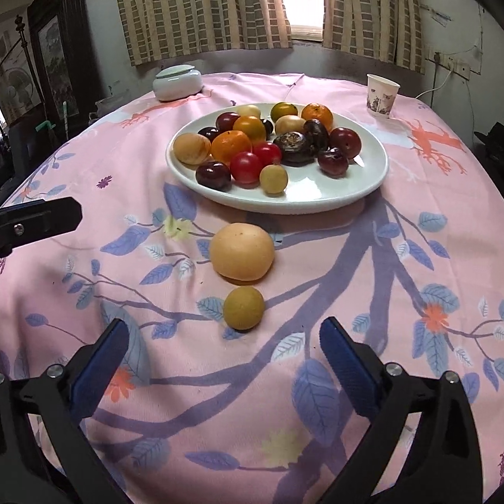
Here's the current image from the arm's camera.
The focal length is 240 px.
Could a parallel gripper set to 6 cm close around the small yellow-green fruit near column 244, row 308?
yep
What distance is the large pale orange fruit near column 242, row 251 from the camera at?
The camera depth at the large pale orange fruit near column 242, row 251 is 15.5 cm.
Which is the more distant of the white lidded jar and the paper cup?
Measured from the camera, the farther of the white lidded jar and the paper cup is the white lidded jar.
